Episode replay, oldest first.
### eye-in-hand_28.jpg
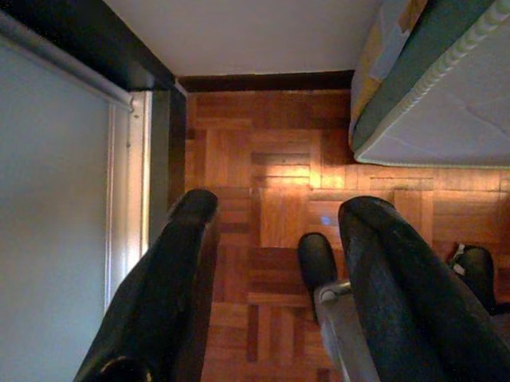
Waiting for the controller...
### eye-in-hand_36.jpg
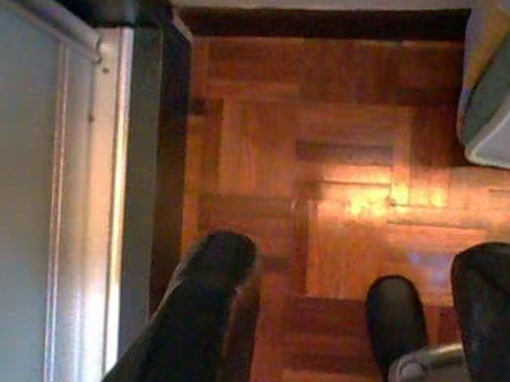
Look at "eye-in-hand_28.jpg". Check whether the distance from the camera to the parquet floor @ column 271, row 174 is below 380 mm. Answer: no
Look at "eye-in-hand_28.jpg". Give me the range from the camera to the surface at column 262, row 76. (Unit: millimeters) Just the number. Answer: 641
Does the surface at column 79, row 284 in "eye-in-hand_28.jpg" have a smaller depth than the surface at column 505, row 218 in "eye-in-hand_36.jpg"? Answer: yes
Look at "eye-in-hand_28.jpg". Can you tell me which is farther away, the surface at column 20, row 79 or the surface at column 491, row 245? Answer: surface at column 491, row 245
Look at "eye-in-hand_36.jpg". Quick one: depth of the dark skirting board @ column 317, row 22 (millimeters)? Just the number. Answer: 651
